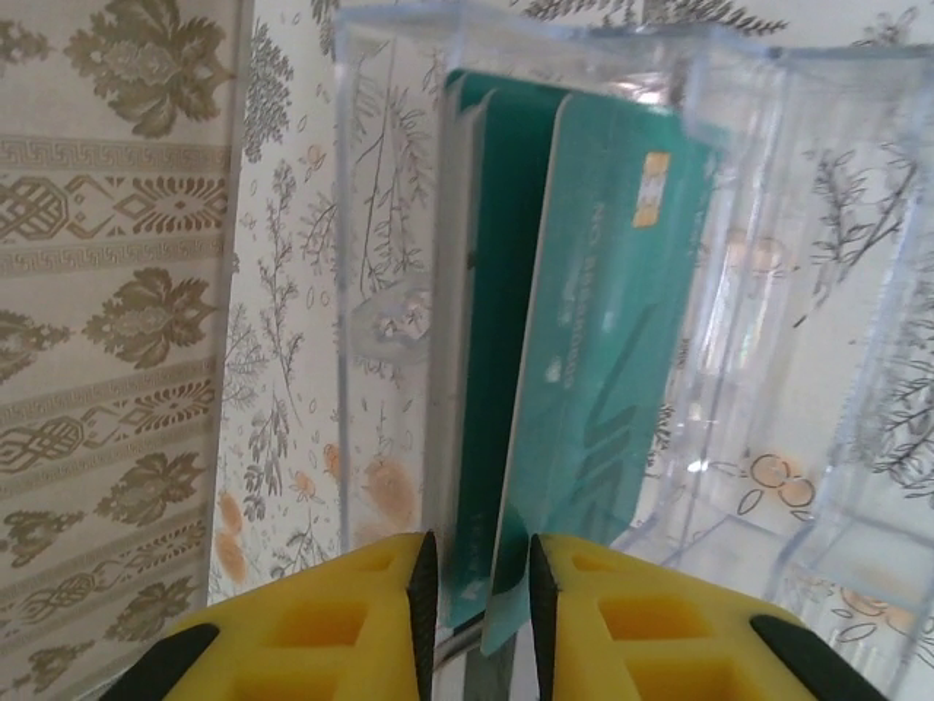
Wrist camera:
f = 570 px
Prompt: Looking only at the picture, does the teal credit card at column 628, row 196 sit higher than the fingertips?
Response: yes

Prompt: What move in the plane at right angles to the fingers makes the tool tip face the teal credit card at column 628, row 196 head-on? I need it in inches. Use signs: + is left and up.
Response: (-0.8, +2.2)

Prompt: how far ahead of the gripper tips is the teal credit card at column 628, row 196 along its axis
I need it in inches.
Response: 0.5

